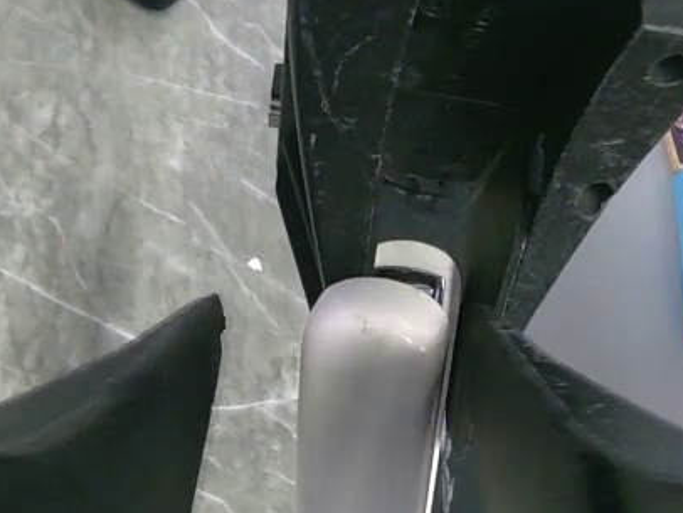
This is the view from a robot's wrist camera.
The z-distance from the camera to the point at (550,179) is 0.134 meters.
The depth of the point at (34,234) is 0.361 meters.
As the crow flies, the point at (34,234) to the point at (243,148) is 0.143 meters.
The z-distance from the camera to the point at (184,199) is 0.411 meters.
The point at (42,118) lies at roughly 0.384 meters from the camera.
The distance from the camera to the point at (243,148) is 0.443 meters.
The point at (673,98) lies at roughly 0.117 meters from the camera.
